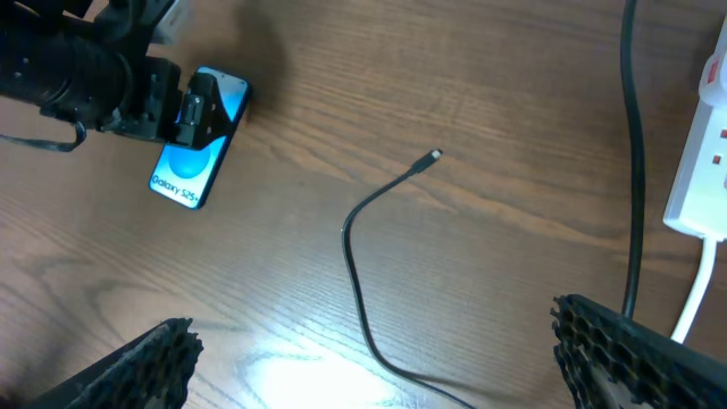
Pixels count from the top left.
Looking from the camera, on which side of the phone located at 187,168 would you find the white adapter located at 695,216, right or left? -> right
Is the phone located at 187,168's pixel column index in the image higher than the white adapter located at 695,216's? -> no
